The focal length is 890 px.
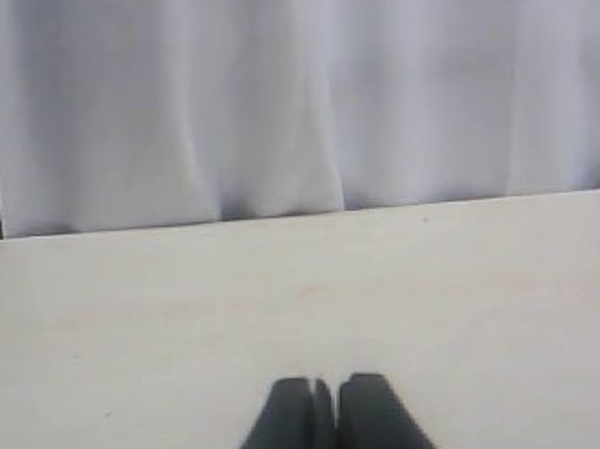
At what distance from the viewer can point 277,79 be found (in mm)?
645

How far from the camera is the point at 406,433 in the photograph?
0.097 metres

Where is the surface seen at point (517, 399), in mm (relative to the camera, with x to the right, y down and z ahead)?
(113, 91, 463)

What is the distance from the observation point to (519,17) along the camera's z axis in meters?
0.644

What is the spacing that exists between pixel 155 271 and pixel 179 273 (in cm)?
1.8

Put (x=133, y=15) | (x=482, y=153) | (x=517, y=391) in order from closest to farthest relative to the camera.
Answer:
(x=517, y=391), (x=133, y=15), (x=482, y=153)

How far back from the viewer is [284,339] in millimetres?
534

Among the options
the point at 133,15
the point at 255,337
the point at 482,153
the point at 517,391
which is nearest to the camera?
the point at 517,391

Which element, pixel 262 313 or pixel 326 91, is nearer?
pixel 262 313

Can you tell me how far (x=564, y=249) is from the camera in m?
0.609

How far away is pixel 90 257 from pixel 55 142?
3.51 inches

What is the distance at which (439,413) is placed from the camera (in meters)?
0.457

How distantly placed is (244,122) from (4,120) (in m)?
0.173

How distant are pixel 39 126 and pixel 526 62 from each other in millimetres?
360

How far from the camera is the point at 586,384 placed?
0.469 metres

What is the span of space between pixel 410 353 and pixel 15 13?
360 millimetres

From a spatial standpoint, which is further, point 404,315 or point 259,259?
point 259,259

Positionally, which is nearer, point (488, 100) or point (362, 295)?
point (362, 295)

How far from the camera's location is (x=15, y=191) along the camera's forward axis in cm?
68.5

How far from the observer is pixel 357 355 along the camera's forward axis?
51.2cm

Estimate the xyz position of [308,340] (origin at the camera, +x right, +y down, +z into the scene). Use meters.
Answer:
(0.005, 0.069, 0.530)

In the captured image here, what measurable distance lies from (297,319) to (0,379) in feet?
0.577

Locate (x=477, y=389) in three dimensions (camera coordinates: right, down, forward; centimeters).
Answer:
(9.4, 8.8, 47.2)
